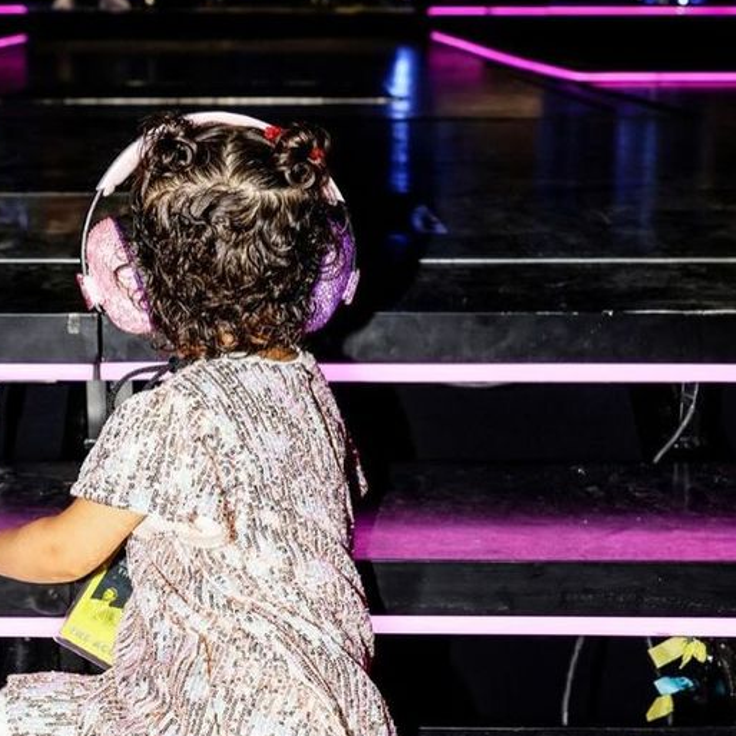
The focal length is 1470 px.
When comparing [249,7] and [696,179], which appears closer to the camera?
[696,179]

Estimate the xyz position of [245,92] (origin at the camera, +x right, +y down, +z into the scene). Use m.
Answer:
(-0.40, -0.89, 4.72)

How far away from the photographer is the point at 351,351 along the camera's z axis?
193 centimetres

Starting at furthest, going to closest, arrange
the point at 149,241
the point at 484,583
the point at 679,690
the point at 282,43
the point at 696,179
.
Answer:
the point at 282,43 > the point at 696,179 > the point at 679,690 > the point at 484,583 > the point at 149,241

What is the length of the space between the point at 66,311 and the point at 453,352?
1.66 ft

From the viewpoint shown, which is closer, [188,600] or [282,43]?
[188,600]

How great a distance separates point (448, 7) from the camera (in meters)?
8.24

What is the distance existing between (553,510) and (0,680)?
0.74 m

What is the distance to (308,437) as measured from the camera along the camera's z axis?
145cm

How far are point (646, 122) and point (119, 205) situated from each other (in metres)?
1.96

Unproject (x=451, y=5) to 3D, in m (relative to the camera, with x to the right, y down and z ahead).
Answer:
(0.48, -2.06, 8.34)

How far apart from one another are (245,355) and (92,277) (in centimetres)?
21

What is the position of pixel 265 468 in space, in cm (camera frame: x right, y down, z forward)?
(-10, 10, 141)

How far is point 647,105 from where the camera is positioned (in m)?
4.49

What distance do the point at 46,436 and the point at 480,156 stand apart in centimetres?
142

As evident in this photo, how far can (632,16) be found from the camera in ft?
22.9

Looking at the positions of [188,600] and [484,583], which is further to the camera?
[484,583]

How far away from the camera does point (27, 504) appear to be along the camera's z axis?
1824mm

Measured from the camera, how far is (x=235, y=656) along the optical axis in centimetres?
142

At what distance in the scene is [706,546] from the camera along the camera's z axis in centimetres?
181

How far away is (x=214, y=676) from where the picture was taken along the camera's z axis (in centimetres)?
142

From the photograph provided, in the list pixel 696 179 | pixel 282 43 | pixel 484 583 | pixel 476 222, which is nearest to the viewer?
pixel 484 583

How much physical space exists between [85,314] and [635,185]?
1467mm
